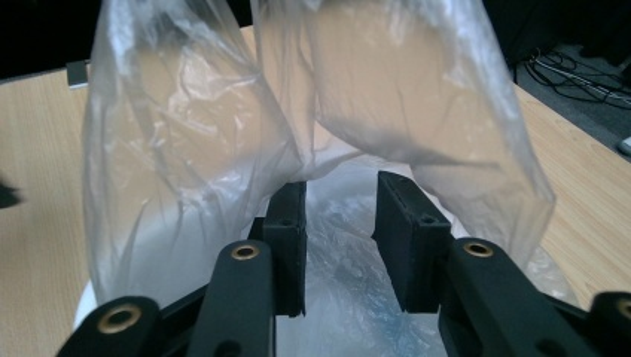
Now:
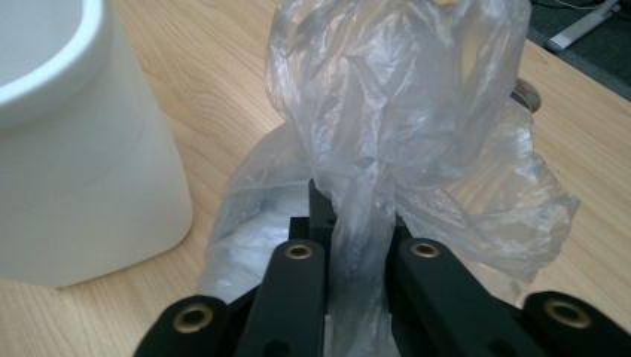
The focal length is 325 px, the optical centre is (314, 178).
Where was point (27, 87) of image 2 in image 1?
out of view
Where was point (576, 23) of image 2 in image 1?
out of view
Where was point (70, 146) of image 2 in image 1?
out of view
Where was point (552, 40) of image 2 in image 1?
[626, 143]
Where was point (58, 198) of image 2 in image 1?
out of view
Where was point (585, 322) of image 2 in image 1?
on the gripper
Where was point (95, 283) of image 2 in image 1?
out of view
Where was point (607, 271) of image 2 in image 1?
out of view
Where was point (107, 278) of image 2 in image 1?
out of view
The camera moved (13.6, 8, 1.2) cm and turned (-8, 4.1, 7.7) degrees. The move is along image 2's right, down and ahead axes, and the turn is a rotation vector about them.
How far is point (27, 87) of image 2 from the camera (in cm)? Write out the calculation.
Match in image 1: out of view, so can't triangulate
Estimated depth ~ 8.1 cm
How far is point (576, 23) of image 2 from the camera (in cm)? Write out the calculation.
Match in image 1: out of view, so can't triangulate
Estimated depth ~ 144.2 cm
